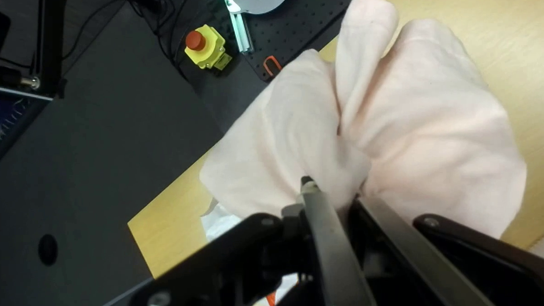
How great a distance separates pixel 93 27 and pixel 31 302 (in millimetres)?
2079

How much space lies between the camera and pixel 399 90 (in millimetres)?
175

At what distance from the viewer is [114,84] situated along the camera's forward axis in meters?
2.190

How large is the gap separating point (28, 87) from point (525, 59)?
71.3 cm

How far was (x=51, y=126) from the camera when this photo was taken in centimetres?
245.2

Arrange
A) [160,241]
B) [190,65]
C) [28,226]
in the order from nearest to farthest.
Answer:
[160,241] < [190,65] < [28,226]

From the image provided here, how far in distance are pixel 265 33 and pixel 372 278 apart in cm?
67.5

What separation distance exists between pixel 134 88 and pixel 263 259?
222.0 centimetres

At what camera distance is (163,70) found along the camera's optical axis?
201.0 cm

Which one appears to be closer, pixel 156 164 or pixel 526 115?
pixel 526 115

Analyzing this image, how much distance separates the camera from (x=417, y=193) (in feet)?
0.499

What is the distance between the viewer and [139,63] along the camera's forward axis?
2.092m

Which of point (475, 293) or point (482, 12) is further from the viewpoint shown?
point (482, 12)

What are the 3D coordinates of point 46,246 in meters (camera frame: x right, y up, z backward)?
(-1.657, -0.685, -2.430)

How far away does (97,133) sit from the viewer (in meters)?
2.246

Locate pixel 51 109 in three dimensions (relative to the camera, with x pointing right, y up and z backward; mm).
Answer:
(-1638, 326, -2459)

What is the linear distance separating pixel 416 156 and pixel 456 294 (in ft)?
0.301

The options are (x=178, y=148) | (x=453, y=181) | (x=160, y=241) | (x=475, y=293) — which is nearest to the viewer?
(x=475, y=293)

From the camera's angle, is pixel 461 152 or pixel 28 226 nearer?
pixel 461 152

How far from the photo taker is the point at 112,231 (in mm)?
2160

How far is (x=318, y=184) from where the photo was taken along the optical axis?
0.155m

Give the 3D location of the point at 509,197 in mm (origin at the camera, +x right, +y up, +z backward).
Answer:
(108, -20, -154)

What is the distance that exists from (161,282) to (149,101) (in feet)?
6.983
